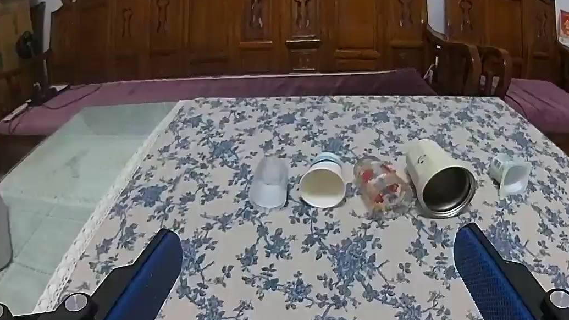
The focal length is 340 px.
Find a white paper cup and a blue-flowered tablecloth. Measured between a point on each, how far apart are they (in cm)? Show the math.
White paper cup: pixel (322, 186), depth: about 51.9 cm
Blue-flowered tablecloth: pixel (320, 288), depth: about 38.6 cm
Difference in the image plane: about 10.8 cm
Depth difference = 51.9 - 38.6 = 13.3 cm
Distance = sqrt(difference in the image plane^2 + depth difference^2) = sqrt(10.8^2 + 13.3^2) = 17.1 cm
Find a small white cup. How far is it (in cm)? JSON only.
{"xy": [510, 176], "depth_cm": 54.0}
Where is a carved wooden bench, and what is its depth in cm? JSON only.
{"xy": [238, 24], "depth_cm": 154.0}
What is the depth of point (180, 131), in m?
0.772
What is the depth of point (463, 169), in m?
0.468
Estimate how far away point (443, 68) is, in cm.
128.9
